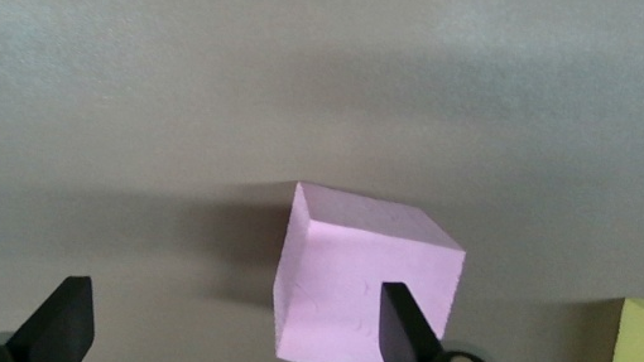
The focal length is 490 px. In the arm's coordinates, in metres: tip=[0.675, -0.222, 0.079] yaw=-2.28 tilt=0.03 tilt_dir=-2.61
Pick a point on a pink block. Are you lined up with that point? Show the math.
Pink block: pixel (352, 242)
Spot straight below the gripper: (242, 227)
Error right in the image ≈ 0.044 m
Error up in the image ≈ 0.012 m (measured in the arm's xy plane; from this camera angle, the point appears below the landing spot)
Image right, in the arm's axes = (cos(yaw), sin(yaw)) = (cos(-2.28), sin(-2.28)) = (-0.651, -0.759)
Image up, in the arm's axes = (-sin(yaw), cos(yaw)) = (0.759, -0.651)
Move = error right × image right + error up × image up = 0.044 × (-0.651, -0.759) + 0.012 × (0.759, -0.651) = (-0.020, -0.041) m
Goal = tip + move = (0.675, -0.222) + (-0.020, -0.041) = (0.655, -0.263) m
Distance to move = √((-0.020)² + (-0.041)²) = 0.046 m
Lined up (within 0.02 m)? 0.046 ≥ 0.02, so no
